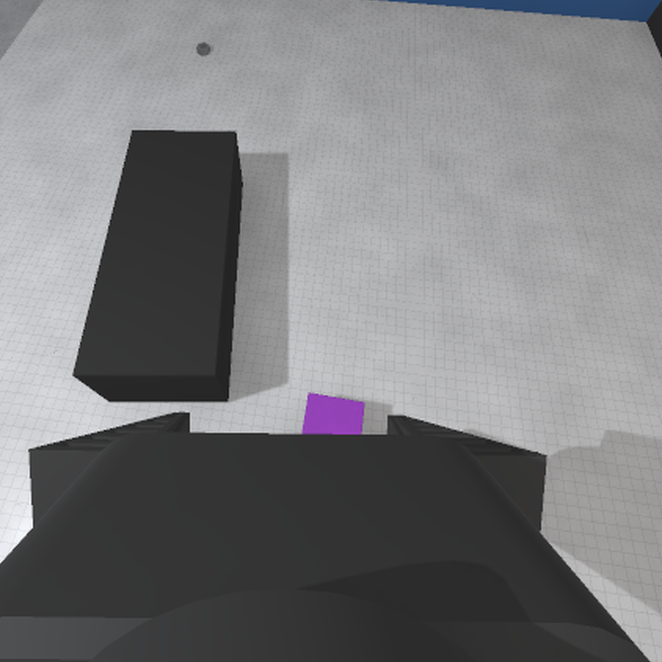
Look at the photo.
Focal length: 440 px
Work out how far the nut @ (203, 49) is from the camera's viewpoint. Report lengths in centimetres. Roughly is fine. Depth: 54 cm.
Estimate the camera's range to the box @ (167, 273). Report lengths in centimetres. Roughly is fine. Approximately 33 cm.
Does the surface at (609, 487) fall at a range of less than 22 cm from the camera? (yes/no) no
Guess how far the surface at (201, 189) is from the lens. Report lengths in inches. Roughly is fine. I'd say 14 in.
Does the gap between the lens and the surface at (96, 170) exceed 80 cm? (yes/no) no
